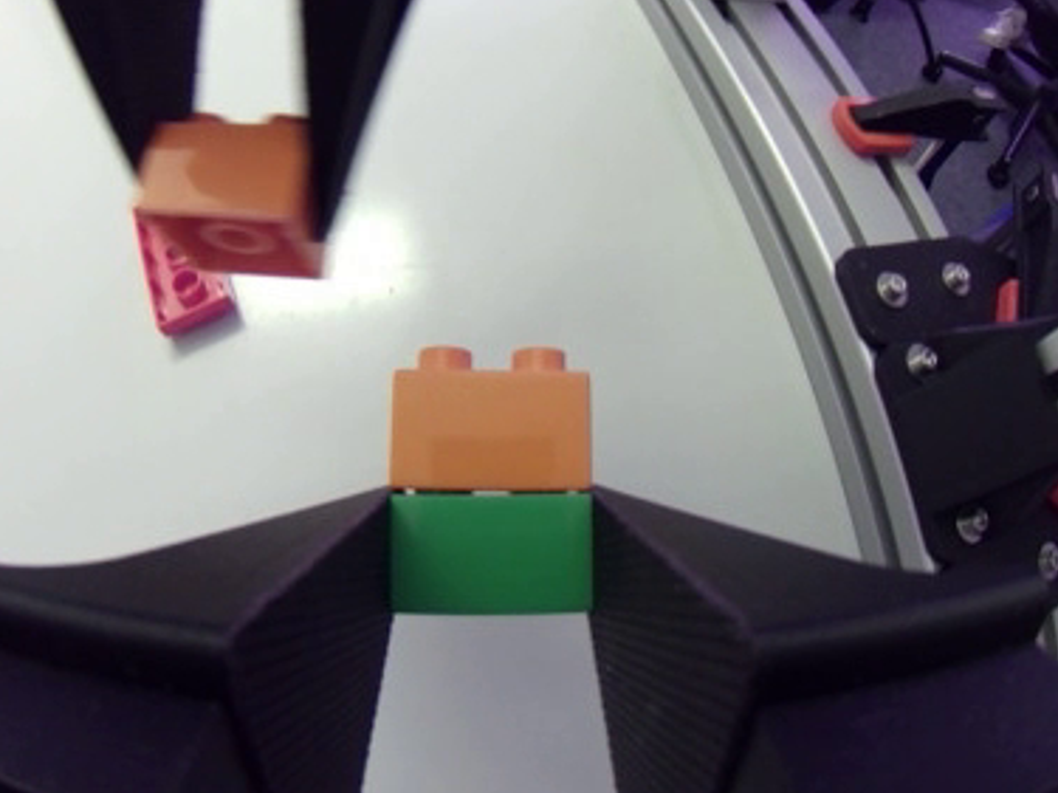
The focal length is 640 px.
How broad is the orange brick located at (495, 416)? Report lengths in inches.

Close to 0.8 in.

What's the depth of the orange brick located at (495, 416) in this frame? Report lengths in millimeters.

Approximately 104 mm.

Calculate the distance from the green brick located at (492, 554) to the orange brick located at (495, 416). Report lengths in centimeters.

Around 2.2 cm, point to point.

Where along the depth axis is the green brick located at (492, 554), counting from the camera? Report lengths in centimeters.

The green brick located at (492, 554) sits about 9.7 cm away.

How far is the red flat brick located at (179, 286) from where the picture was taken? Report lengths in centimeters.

About 23.1 cm.

